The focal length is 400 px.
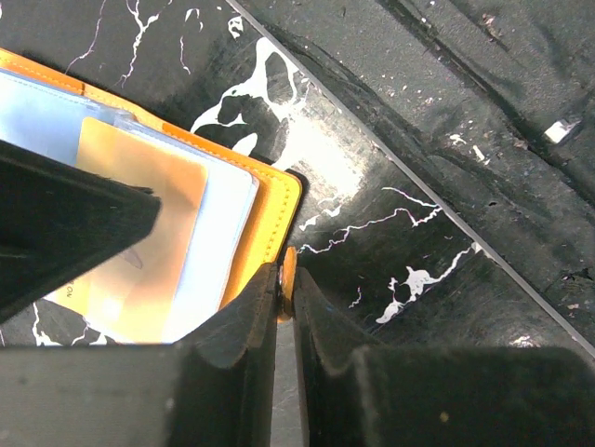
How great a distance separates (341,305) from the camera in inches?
5.93

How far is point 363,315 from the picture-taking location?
149mm

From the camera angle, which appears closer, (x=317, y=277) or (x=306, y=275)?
(x=306, y=275)

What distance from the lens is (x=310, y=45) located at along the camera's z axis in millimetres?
145

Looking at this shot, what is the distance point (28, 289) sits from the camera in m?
0.100

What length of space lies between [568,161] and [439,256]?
0.047 meters

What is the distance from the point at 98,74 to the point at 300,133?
92 mm

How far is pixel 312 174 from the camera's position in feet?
0.471

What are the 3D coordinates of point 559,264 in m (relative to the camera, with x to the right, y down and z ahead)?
(0.087, 0.014, 0.133)

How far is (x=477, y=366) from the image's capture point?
0.032 metres

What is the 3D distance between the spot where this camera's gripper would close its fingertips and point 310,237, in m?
0.017

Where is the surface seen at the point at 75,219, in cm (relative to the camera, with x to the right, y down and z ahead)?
(-5.9, -0.1, 10.5)

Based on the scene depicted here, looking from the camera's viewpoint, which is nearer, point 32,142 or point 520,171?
point 520,171

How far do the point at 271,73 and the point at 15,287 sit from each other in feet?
0.333

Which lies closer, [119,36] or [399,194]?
[399,194]

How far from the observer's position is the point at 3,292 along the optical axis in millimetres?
95

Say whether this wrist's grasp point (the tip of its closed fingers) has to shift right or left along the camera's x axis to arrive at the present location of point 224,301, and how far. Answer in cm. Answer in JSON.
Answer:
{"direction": "left", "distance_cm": 2.3}

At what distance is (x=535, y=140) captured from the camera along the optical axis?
125mm

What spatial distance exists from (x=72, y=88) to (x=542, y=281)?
195 mm

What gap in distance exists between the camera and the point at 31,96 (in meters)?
0.159

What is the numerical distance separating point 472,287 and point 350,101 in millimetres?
76

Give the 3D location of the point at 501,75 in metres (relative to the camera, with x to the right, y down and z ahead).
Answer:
(0.061, -0.044, 0.122)

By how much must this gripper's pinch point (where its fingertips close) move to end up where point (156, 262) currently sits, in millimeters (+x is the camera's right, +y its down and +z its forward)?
(-51, -4, 8)

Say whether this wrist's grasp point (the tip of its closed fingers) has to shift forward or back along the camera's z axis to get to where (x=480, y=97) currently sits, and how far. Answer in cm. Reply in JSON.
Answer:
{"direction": "back", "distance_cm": 2.0}

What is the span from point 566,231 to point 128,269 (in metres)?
0.160
